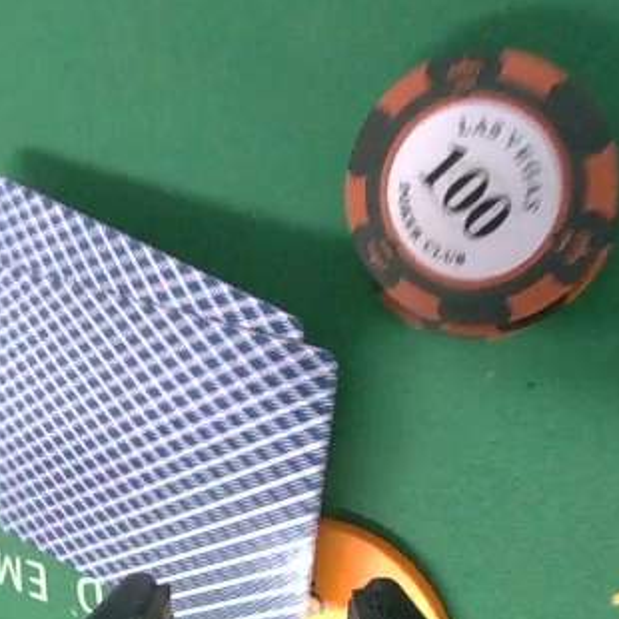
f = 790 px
Sweeping sideways from the photo's centre, which direction gets you to the edge without ever passing the chip at [484, 164], left or right? Format: JSON
Answer:
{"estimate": "left"}
If the photo were flipped upside down, which of the card at [160, 436] or the chip at [484, 164] would end up nearer the bottom edge? Format: JSON
Answer:
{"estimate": "the chip"}
Sweeping upward from the bottom border of the picture, would the chip at [484, 164] be reached before the card at [160, 436]? Format: JSON
Answer:
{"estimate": "no"}
Which half of the photo would a careless crop have to discard to lose the chip at [484, 164], right or left? Format: JSON
Answer:
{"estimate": "right"}
Which way, right or left, should the robot turn its wrist to bring the card at [160, 436] to the middle of the picture? Format: JSON
Answer:
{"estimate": "left"}
